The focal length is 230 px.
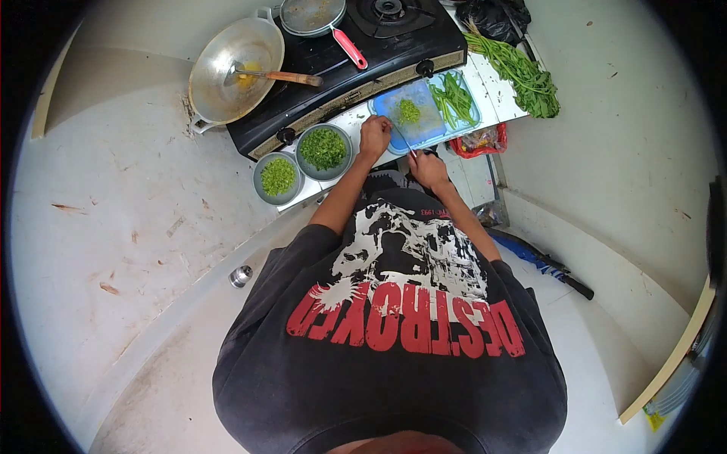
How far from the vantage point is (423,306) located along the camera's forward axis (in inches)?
9.53

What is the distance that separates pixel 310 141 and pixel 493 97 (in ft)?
1.928

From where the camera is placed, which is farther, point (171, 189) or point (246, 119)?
point (246, 119)

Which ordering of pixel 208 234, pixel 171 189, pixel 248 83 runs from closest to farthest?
pixel 171 189 → pixel 208 234 → pixel 248 83

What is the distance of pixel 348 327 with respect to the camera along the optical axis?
8.64 inches

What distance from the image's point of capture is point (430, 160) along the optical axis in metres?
0.569

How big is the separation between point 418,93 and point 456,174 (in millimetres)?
984

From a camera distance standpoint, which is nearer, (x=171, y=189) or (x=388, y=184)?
(x=171, y=189)

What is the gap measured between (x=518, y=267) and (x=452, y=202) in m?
0.819

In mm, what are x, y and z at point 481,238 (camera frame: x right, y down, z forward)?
(229, 5, 434)

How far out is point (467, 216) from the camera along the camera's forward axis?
478 mm

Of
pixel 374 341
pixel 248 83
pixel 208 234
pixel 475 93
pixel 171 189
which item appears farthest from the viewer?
pixel 475 93

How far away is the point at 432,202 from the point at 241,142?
53.9 cm

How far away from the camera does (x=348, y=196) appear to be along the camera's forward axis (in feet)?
1.537

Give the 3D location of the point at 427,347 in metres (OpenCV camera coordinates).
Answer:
(0.056, 0.108, 0.201)

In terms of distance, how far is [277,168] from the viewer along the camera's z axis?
2.163 ft

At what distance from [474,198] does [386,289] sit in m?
1.431

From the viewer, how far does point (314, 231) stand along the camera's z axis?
41.1cm

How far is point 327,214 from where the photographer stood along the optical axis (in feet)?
1.427

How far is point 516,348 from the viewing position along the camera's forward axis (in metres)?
0.203

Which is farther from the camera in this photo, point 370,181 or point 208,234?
point 370,181

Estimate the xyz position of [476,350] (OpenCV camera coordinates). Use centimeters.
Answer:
(11.0, 11.8, 19.9)

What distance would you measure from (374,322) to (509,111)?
74.9 cm
